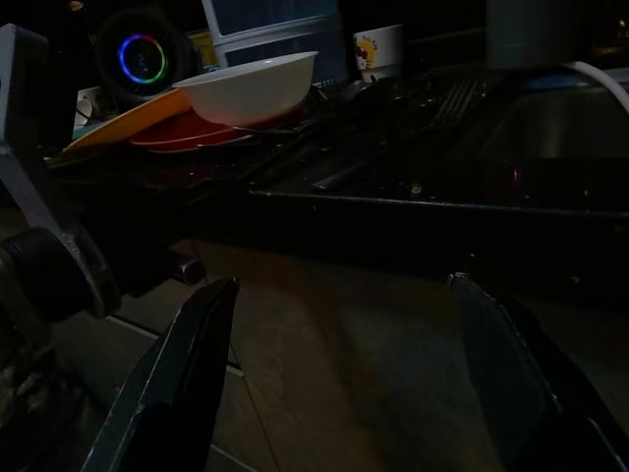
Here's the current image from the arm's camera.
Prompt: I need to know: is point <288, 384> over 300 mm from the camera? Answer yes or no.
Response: Yes.

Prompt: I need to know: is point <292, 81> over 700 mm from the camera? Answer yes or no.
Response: No.

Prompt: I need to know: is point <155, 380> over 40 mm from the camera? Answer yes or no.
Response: Yes.

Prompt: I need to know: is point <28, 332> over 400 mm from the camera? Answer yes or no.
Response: No.

